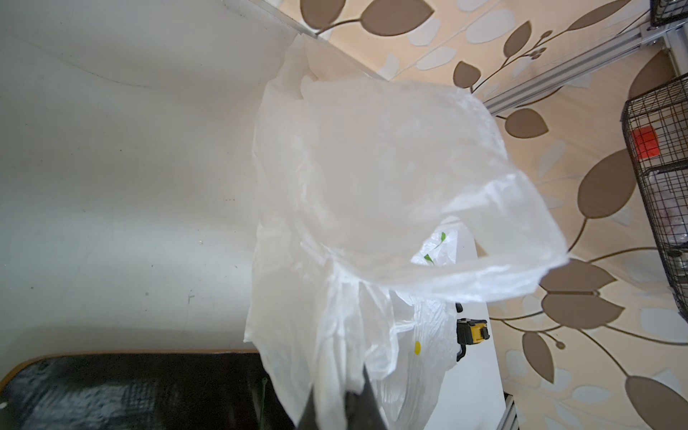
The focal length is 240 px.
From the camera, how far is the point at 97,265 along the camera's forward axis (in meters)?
0.162

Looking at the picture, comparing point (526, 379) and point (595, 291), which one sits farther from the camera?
point (526, 379)

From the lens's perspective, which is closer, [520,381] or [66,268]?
[66,268]

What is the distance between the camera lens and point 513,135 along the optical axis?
0.644 meters

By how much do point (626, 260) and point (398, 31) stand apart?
634 mm

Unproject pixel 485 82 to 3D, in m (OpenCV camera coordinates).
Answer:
(0.338, -0.295, 0.571)

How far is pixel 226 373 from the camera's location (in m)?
0.189

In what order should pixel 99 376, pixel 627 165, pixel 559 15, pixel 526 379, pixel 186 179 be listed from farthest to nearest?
1. pixel 526 379
2. pixel 627 165
3. pixel 559 15
4. pixel 186 179
5. pixel 99 376

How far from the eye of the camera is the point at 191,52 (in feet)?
0.756

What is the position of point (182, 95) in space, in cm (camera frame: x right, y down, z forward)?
(-14.7, -10.1, 21.8)

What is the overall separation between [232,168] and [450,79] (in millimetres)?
525

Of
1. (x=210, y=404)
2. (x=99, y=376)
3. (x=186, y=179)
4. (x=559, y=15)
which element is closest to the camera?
(x=99, y=376)

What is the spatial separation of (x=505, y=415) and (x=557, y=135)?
2.132ft

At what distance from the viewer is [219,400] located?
18.4 centimetres

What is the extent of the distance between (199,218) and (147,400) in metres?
0.123

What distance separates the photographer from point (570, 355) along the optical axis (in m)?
0.565

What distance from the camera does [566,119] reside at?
0.568 metres

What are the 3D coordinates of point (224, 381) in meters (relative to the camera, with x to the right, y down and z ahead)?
(-0.094, 0.122, 0.188)

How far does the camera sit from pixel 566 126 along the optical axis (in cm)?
56.8

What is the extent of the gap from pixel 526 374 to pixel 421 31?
0.791 metres

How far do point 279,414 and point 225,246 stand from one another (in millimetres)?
147

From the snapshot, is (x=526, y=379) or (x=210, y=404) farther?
(x=526, y=379)

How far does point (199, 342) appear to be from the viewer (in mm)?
193
